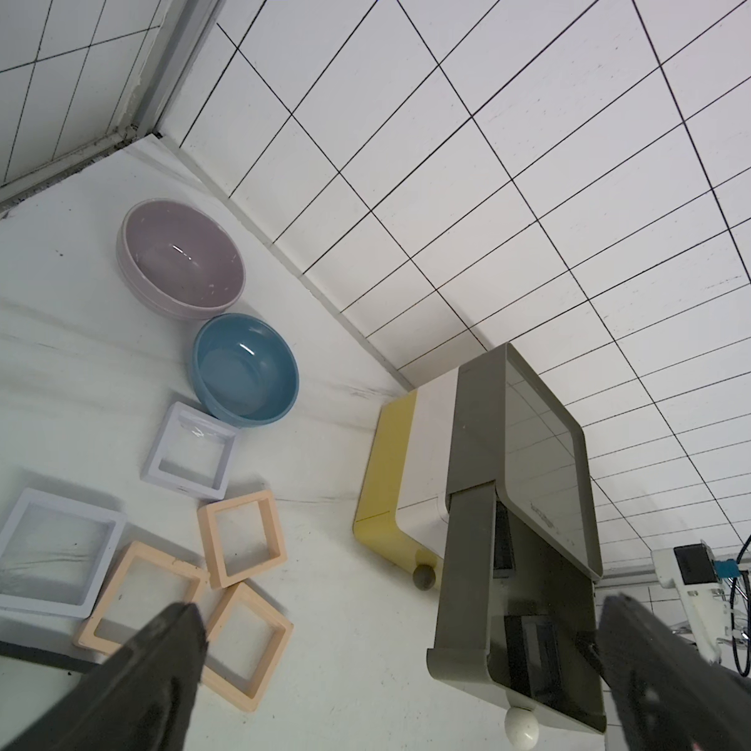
Operator: which way does the white knob need to move to get to the blue bowl located at 241,366? left or right?
a) right
b) left
Robot: b) left
Operator: After the gripper moves 30 cm in its pointing direction, are the fingertips beyond the point level with the white knob?
a) No
b) Yes
Robot: b) Yes
Operator: In this image, which way should the gripper move vertically to get closer to the white knob? Pick up or down.
a) down
b) up
Robot: a) down
